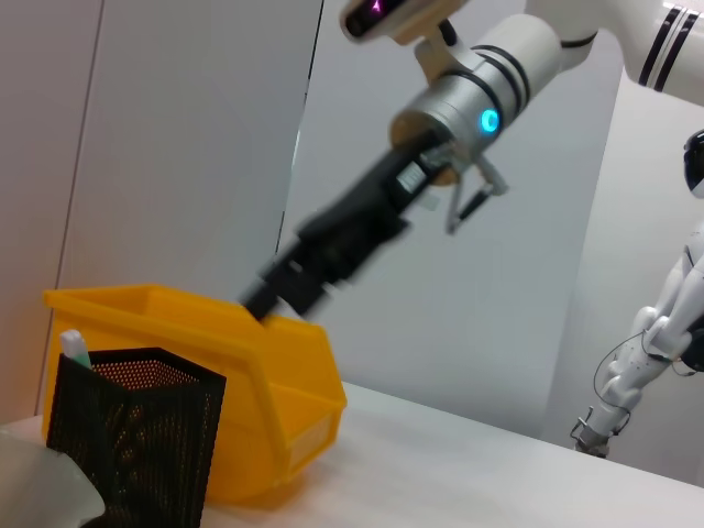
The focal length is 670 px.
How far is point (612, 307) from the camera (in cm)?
249.7
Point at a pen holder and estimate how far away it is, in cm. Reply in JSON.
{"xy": [135, 418], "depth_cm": 37.0}
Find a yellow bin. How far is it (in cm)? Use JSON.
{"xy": [128, 314], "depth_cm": 49.9}
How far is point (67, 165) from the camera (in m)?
0.56
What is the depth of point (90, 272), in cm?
61.5
